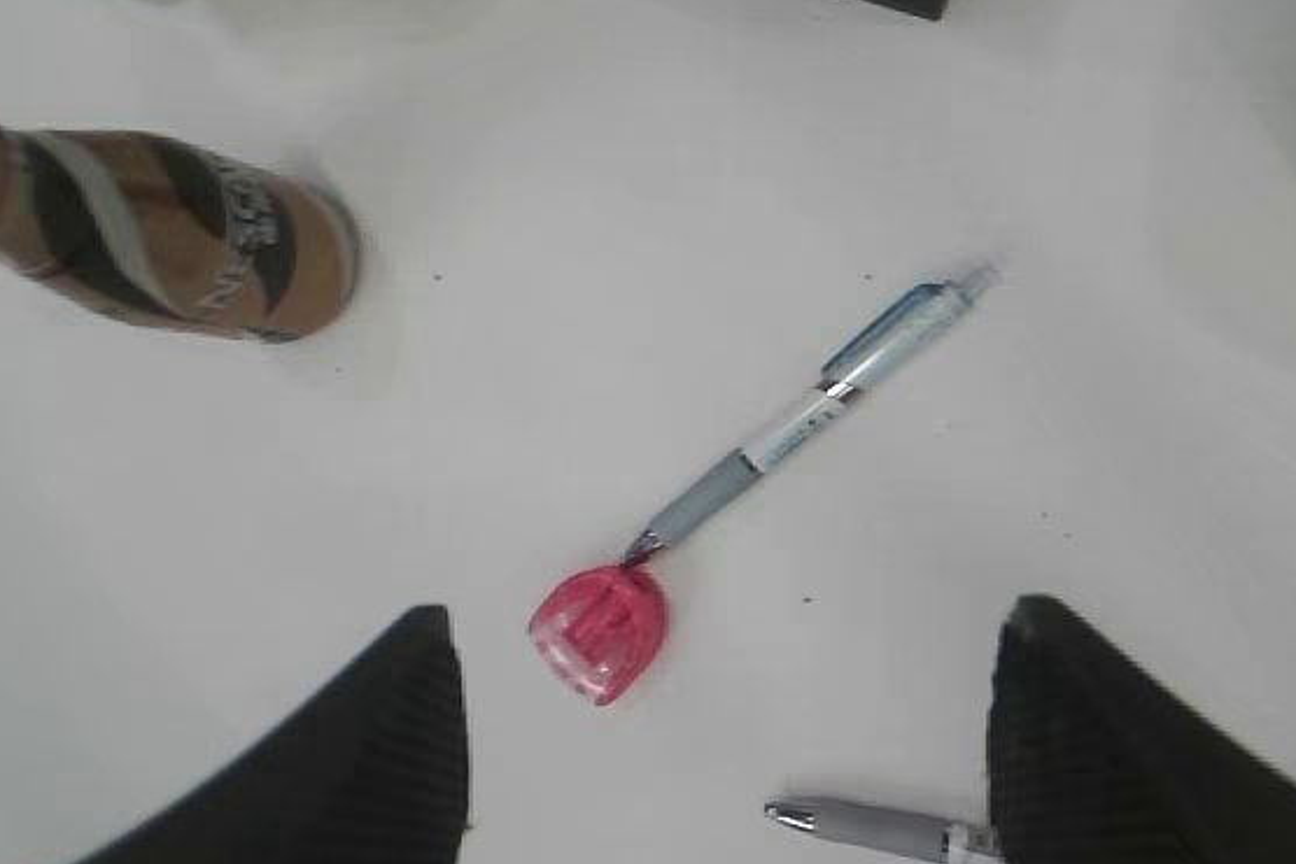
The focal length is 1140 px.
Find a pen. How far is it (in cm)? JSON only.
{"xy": [931, 308], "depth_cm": 34.6}
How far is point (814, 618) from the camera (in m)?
0.360
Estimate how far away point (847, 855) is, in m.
0.354
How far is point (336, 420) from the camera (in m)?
0.413
